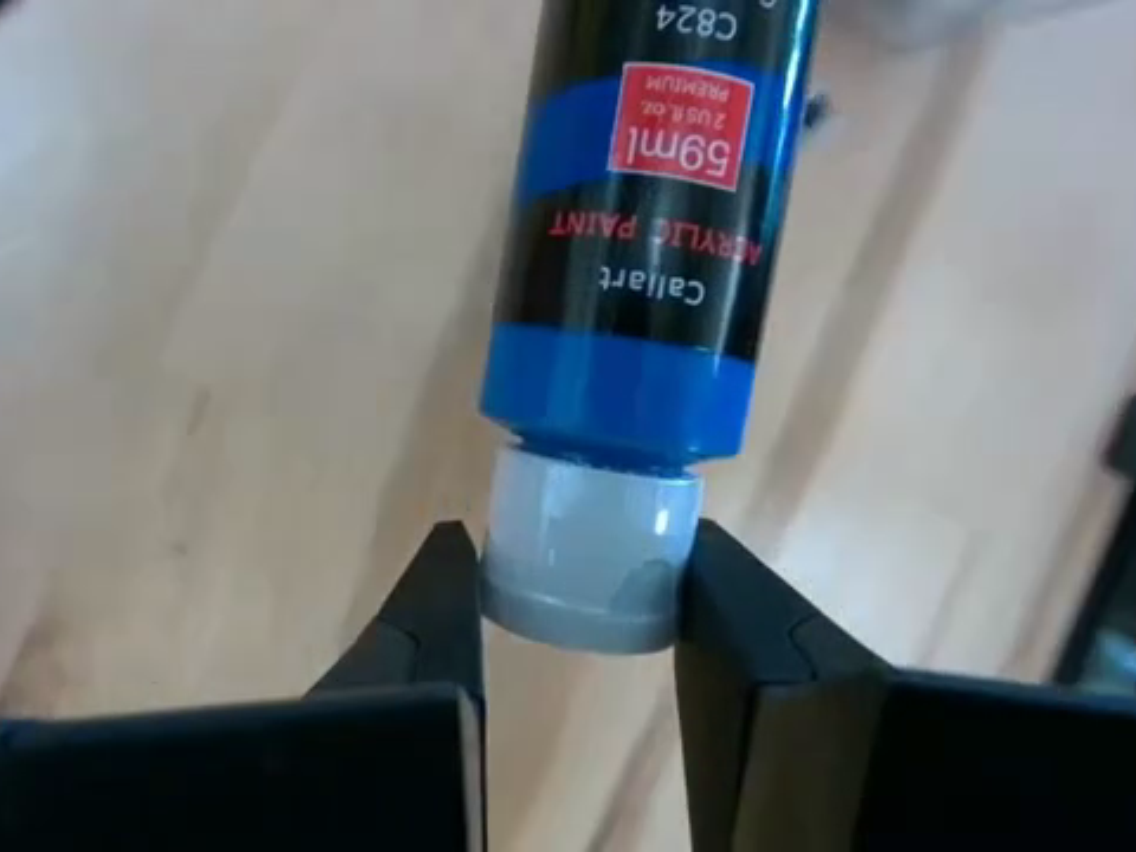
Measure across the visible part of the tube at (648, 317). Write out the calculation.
Real span ≈ 3.2 cm
Edge pixels: (497, 293), (761, 336)
Span in pixels = √((761 − 497)² + (336 − 293)²) = 267 px
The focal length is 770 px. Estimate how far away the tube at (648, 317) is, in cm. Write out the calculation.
Distance = focal length × real span / span in pixels = 770 × 3.2 / 267 = 9.2 cm
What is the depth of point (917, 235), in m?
0.20
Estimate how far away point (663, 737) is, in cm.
18.9
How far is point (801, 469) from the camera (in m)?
0.19
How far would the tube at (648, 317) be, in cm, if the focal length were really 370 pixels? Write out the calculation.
Distance = focal length × real span / span in pixels = 370 × 3.2 / 267 = 4.4 cm
